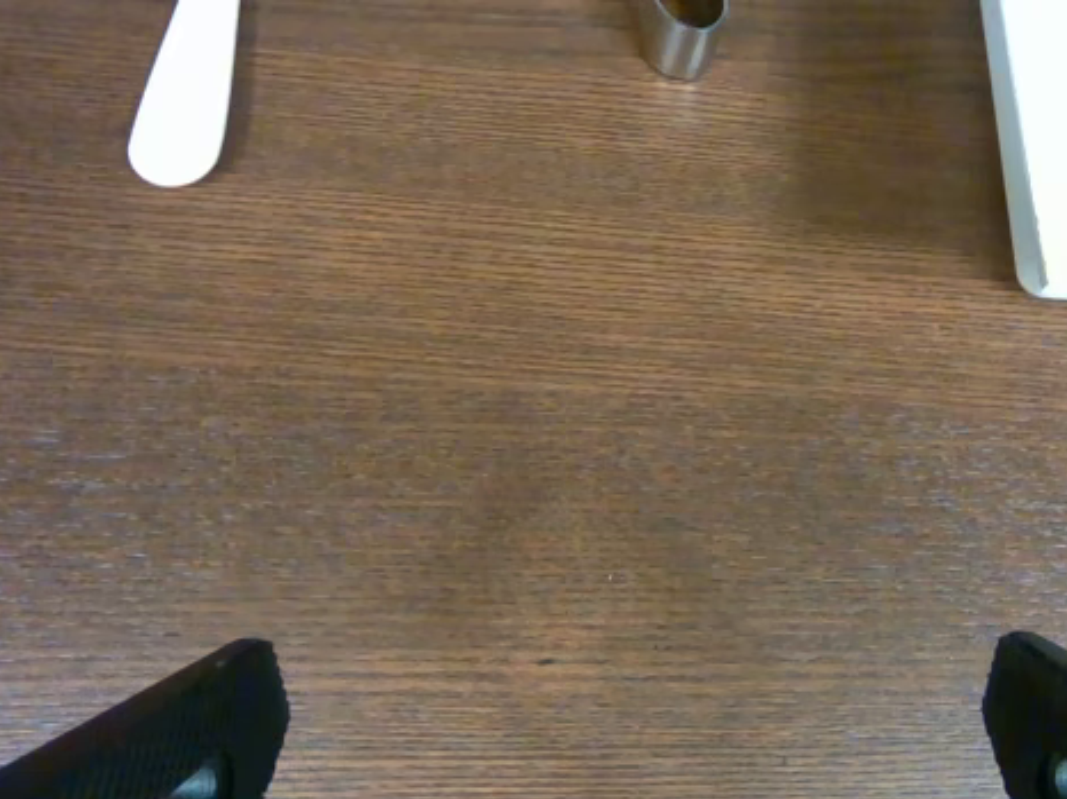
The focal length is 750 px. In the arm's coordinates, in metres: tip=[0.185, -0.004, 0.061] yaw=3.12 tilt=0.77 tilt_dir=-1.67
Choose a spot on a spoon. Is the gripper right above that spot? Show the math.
Spoon: pixel (177, 129)
Where the gripper would land: (609, 667)
Error right in the picture ≈ -0.117 m
Error up in the picture ≈ 0.131 m
Picture right, in the arm's axes = (cos(yaw), sin(yaw)) = (cos(3.12), sin(3.12)) = (-1.000, 0.022)
Picture up, in the arm's axes = (-sin(yaw), cos(yaw)) = (-0.022, -1.000)
Move = error right · picture right + error up · picture up = -0.117 · (-1.000, 0.022) + 0.131 · (-0.022, -1.000) = (0.114, -0.134) m
Goal = tip + move = (0.185, -0.004) + (0.114, -0.134) = (0.299, -0.138) m
Distance to move = √(0.114² + (-0.134)²) = 0.176 m
Lined up (within 0.02 m)? 0.176 ≥ 0.02, so no
